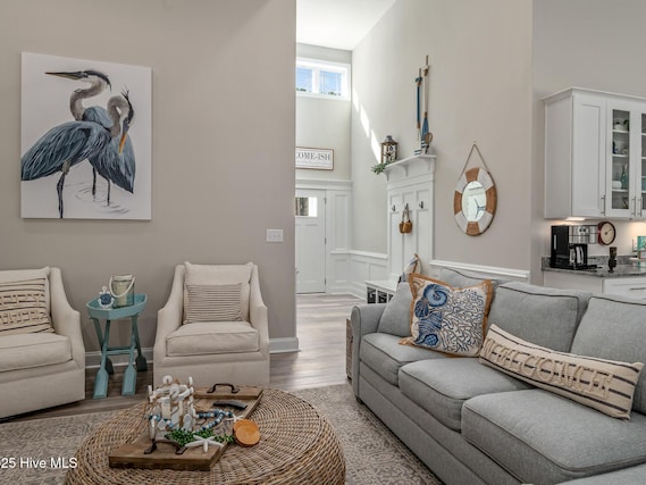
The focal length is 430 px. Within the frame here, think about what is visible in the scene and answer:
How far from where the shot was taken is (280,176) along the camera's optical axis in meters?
4.27

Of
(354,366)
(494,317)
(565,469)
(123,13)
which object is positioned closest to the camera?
(565,469)

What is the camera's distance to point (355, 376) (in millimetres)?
2957

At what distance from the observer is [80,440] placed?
2.52m

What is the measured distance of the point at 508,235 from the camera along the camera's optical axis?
400 centimetres

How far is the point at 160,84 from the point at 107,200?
1144 mm

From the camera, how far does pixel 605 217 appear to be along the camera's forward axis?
3.71 m

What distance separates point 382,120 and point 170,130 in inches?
146

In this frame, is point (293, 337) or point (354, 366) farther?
point (293, 337)

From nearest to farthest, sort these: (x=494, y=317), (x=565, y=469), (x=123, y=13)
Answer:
1. (x=565, y=469)
2. (x=494, y=317)
3. (x=123, y=13)

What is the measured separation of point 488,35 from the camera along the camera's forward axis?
4210mm

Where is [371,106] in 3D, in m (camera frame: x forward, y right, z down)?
(7.18, 0.81, -2.26)

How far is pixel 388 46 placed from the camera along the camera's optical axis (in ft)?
21.2

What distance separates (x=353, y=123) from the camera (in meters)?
8.03

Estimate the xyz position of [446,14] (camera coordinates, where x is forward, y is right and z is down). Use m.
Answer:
(4.92, 1.42, -2.61)

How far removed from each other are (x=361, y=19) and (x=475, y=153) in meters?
3.73

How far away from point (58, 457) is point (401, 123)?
5.33 m

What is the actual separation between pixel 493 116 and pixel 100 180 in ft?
12.0

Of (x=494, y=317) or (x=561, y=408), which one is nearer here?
(x=561, y=408)

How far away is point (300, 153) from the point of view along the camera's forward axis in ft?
25.8

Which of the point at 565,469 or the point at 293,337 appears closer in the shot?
the point at 565,469

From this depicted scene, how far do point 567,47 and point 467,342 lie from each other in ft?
10.0

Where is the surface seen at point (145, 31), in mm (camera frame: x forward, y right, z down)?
(3920, -1574, -1881)
